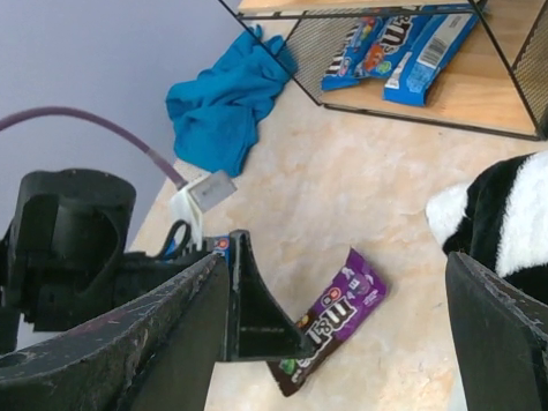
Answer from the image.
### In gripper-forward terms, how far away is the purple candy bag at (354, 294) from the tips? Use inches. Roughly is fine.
Roughly 6 in.

